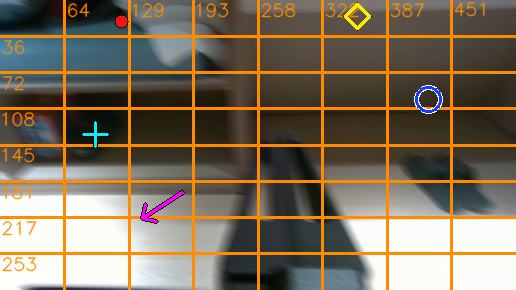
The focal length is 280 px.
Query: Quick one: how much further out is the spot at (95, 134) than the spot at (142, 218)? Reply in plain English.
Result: About 14.2 cm.
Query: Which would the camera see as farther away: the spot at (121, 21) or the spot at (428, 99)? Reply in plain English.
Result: The spot at (428, 99), it's more distant.
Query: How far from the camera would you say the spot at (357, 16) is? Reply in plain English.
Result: 111.9 cm, roughly.
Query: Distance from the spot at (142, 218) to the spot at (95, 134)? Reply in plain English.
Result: I'd say 40.1 cm.
